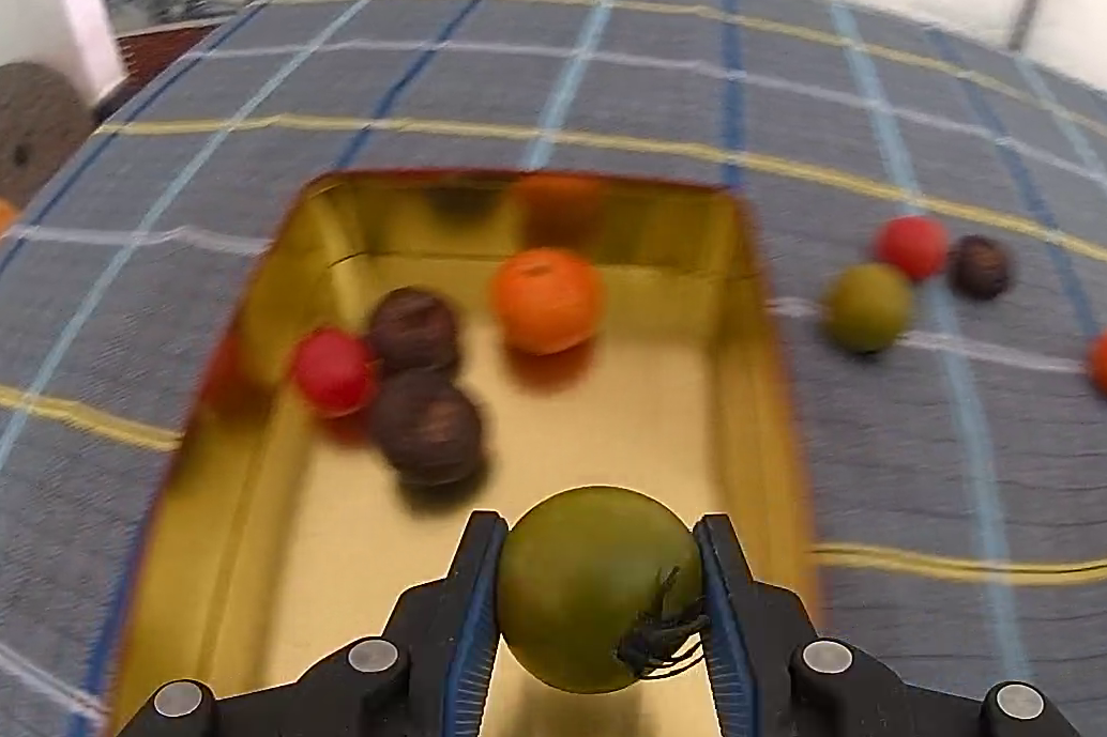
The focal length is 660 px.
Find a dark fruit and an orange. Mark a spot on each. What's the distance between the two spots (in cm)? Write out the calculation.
Dark fruit: at (423, 425), depth ≈ 20.2 cm
Orange: at (548, 294), depth ≈ 23.3 cm
Offset across the image ≈ 5.8 cm
Depth offset = 23.3 - 20.2 = 3.1 cm
Distance = sqrt(offset across the image^2 + depth offset^2) = sqrt(5.8^2 + 3.1^2) = 6.6 cm
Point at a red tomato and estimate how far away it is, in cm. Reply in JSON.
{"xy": [916, 246], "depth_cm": 27.8}
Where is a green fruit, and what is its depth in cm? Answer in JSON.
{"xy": [869, 304], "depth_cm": 24.4}
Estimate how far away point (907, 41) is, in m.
0.496
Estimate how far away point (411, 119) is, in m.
0.357
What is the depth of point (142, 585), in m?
0.139
